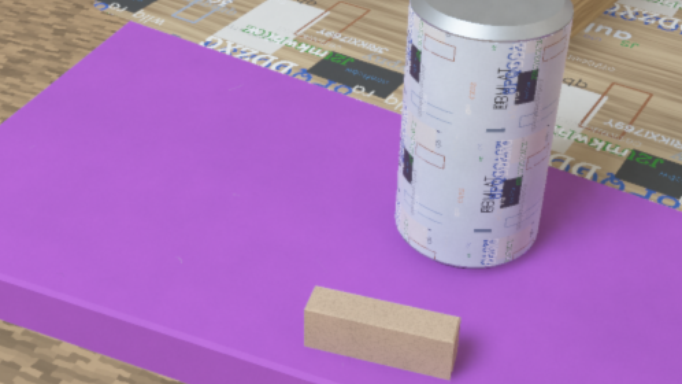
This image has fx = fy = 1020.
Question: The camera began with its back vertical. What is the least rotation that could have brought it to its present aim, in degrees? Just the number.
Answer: 37

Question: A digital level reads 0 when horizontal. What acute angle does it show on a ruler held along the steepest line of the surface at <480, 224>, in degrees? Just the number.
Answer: 90

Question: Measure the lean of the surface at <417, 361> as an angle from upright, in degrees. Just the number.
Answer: 0

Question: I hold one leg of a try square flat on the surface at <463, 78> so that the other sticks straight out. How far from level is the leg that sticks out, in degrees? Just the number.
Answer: 0

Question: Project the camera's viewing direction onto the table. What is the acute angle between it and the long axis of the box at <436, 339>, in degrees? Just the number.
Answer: 75

